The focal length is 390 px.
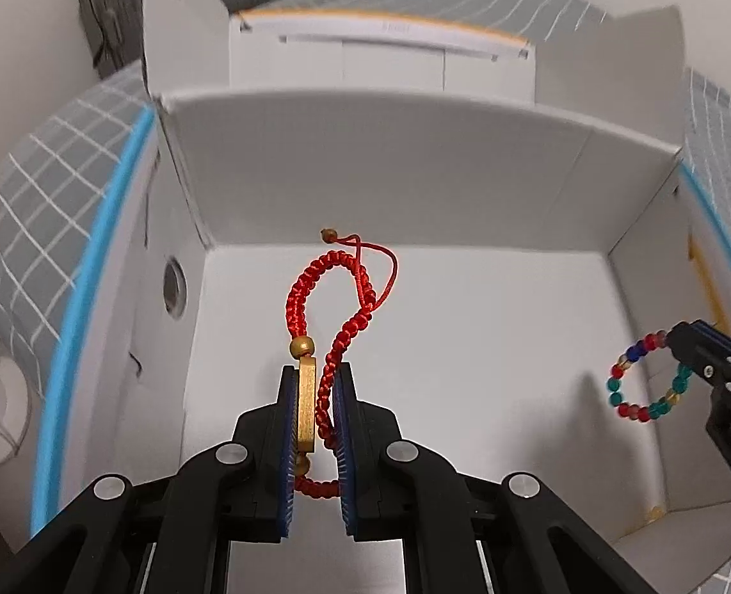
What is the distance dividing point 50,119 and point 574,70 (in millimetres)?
593

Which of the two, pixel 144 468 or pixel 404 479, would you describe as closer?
pixel 404 479

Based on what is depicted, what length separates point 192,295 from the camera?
0.728 feet

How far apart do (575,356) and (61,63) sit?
97.9cm

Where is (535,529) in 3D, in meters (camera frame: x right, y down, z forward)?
(0.031, 0.040, 0.055)

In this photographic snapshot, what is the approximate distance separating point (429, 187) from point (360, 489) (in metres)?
0.19

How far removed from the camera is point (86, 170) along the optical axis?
0.920 feet

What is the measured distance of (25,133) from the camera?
1.796ft

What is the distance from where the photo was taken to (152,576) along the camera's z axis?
0.04 m

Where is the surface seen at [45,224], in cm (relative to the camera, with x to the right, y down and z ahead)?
(-27.0, -6.1, 25.0)

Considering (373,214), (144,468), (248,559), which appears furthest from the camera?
(373,214)

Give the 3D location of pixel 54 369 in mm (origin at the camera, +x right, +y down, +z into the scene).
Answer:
(-91, 23, 88)

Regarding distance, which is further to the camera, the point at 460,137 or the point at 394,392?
the point at 394,392

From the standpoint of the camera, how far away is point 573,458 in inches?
8.25

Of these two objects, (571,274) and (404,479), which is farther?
(571,274)

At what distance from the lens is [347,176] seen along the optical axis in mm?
212

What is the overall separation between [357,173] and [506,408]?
16.3cm

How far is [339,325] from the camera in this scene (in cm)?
23.7

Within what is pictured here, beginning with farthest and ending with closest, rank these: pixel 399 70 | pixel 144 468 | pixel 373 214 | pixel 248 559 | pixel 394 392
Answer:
pixel 399 70, pixel 373 214, pixel 394 392, pixel 248 559, pixel 144 468

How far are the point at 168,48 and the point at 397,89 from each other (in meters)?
0.13

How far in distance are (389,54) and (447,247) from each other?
0.23 m

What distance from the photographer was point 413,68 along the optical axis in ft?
1.19

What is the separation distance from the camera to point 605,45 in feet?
0.83
